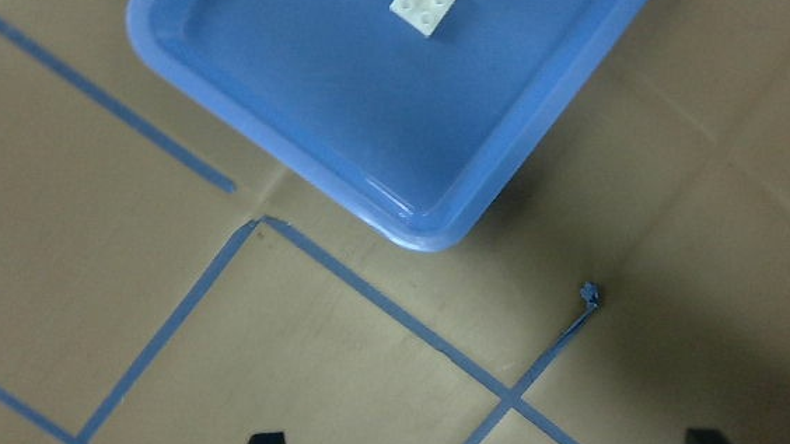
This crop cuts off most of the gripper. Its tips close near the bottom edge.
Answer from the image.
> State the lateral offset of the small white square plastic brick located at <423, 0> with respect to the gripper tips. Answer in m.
left 0.024m
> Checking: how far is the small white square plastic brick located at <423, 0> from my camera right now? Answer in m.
0.429m
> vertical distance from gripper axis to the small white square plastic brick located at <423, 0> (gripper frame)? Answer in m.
up 0.161m
